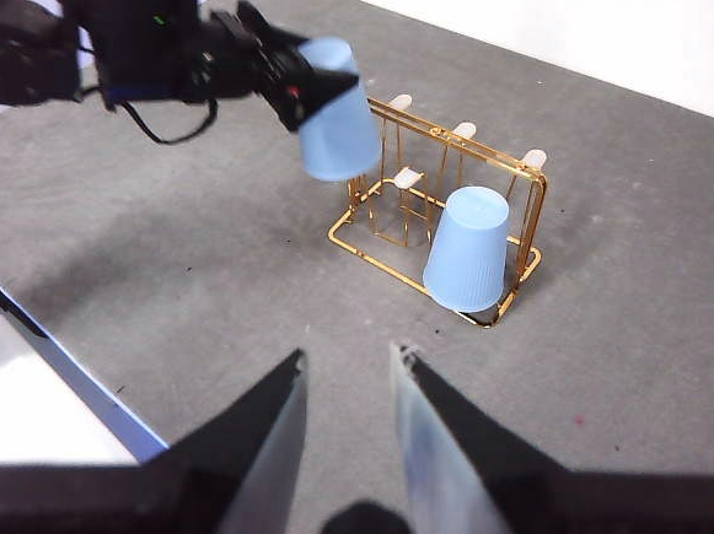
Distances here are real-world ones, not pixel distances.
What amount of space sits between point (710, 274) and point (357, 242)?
0.39 meters

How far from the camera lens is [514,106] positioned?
799 millimetres

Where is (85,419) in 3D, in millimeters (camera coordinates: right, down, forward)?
(-262, 147, 542)

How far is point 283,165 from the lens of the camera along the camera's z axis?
750 millimetres

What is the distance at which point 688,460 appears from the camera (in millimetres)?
489

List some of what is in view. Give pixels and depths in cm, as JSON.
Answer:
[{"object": "rack", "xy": [363, 241], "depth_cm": 66.2}]

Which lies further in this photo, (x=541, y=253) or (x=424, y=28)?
(x=424, y=28)

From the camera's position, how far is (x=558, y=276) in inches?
24.19

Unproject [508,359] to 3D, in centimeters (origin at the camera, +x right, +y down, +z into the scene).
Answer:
(15.2, 9.3, 55.8)

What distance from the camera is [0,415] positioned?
54.6 centimetres

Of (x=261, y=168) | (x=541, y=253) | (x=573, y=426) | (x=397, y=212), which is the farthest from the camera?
(x=261, y=168)

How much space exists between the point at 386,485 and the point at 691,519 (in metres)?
0.47

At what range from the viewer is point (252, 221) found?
27.17 inches

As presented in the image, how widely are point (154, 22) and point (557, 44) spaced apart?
674 mm

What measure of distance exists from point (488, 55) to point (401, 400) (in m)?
0.87

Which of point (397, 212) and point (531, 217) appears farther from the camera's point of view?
point (397, 212)

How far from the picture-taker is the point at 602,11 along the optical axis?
30.04 inches

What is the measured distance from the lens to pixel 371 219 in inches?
26.63
